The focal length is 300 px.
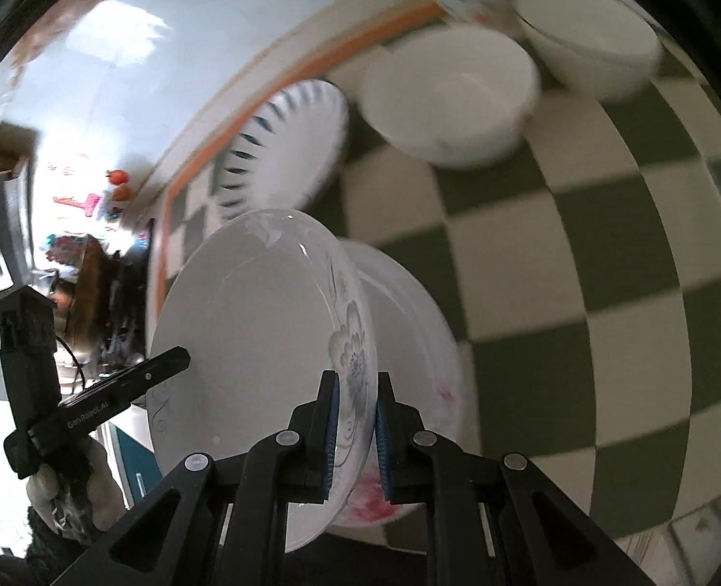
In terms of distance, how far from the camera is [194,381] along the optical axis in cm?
20.3

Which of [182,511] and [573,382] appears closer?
[182,511]

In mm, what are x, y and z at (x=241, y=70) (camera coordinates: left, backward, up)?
(176, -332, 337)

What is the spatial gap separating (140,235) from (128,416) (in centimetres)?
47.9

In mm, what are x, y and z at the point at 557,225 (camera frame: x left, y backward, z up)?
(-128, -160, 45)

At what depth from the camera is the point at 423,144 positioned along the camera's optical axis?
0.155 m

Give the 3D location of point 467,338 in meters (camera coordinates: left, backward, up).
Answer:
(-0.070, -0.185, -0.029)

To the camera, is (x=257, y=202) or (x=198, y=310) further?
(x=257, y=202)

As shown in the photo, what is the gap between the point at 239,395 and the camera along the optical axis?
0.186 metres

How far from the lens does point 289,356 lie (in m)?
0.166

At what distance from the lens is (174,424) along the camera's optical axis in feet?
0.622

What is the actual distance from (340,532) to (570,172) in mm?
345

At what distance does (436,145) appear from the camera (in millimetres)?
151

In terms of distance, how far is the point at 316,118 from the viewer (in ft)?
0.924

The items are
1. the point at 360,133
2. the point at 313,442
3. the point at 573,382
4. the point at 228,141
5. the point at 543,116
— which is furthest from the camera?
the point at 228,141

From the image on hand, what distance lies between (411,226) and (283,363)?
13.3 centimetres

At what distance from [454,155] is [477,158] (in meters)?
0.019

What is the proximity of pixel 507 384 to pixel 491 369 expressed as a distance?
1.5 centimetres

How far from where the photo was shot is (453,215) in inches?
7.89

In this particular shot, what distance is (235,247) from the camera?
0.180m

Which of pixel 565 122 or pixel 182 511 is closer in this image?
pixel 182 511

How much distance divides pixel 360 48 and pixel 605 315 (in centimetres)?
36.8

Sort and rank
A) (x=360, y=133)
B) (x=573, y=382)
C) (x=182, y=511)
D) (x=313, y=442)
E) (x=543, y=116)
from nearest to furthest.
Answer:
1. (x=182, y=511)
2. (x=313, y=442)
3. (x=573, y=382)
4. (x=543, y=116)
5. (x=360, y=133)
